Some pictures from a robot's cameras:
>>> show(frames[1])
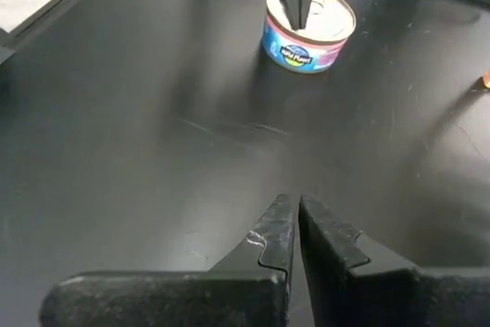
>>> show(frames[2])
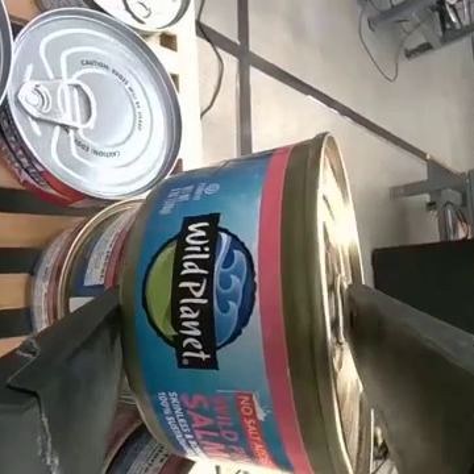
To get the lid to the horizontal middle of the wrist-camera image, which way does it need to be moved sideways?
right
